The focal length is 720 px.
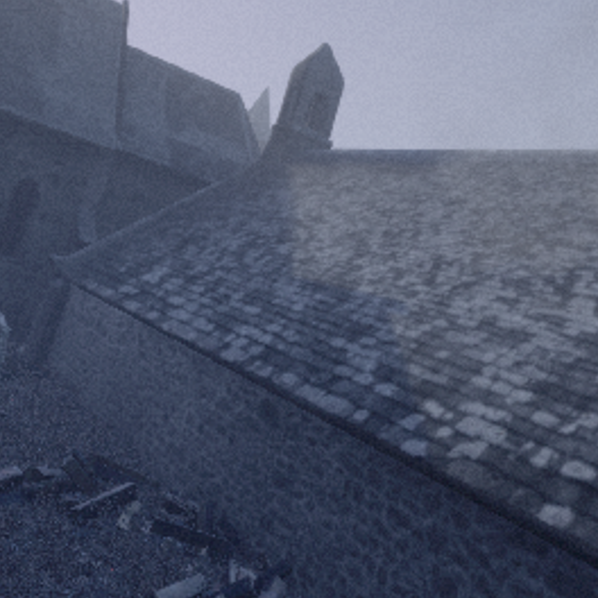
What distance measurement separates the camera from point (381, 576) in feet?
32.9

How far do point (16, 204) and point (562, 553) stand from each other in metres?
20.0

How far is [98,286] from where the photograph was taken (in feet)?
65.3

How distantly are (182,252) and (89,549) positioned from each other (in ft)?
34.9

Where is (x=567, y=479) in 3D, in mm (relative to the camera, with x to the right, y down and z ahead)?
(2863, 1793, 8533)

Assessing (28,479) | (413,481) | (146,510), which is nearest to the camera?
(413,481)

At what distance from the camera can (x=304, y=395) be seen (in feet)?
38.4

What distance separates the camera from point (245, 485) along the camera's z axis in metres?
12.7

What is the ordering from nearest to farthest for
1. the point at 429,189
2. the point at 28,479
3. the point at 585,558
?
the point at 585,558
the point at 28,479
the point at 429,189

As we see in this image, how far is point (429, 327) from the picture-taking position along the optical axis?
39.8 feet

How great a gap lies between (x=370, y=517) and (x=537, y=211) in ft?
23.9

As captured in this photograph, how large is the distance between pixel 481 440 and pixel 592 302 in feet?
10.4

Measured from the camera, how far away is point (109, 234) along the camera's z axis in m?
25.3

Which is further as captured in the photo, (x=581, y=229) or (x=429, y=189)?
(x=429, y=189)

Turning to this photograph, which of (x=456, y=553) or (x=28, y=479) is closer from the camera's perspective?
(x=456, y=553)

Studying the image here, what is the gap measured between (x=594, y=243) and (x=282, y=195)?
10350mm

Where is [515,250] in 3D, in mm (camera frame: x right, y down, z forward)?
(3910, -1003, 13425)

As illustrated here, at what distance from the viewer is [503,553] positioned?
28.5ft

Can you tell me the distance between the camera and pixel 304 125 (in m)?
25.0

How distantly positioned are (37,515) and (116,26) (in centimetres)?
2085

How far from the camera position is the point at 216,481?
44.0 feet

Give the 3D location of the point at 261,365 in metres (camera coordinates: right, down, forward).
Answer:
(-0.66, 0.99, 12.97)
